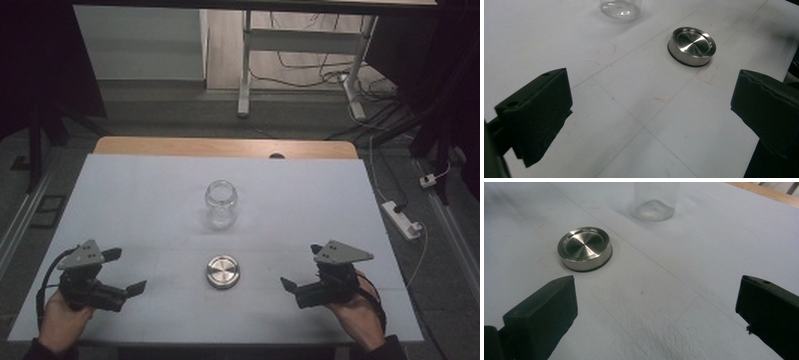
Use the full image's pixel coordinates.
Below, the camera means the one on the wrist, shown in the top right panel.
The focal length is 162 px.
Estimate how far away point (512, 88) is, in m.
0.179
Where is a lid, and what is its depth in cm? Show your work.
Location: (691, 45)
Opposite edges: (671, 36), (711, 56)
Apparent size = √((711 − 671)² + (56 − 36)²) = 45 px
True size ≈ 6.7 cm
Depth = focal length × true size / apparent size = 162 × 6.7 / 45 = 24.1 cm
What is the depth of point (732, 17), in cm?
35.4
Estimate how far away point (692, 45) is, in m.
0.245
